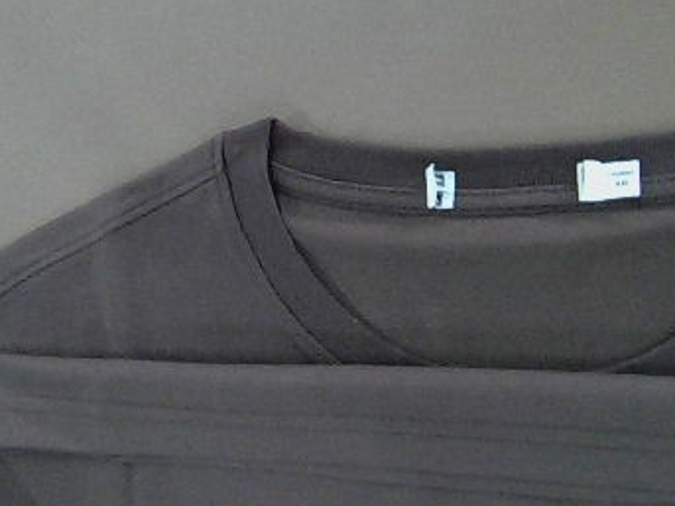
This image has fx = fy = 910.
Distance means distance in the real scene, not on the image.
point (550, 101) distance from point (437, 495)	5.7 in
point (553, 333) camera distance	12.8 in
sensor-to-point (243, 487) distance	13.8 in
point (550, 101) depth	12.4 in
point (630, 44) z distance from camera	12.2 in
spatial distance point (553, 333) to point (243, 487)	5.1 in
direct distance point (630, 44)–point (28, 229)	9.1 in
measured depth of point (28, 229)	14.0 in
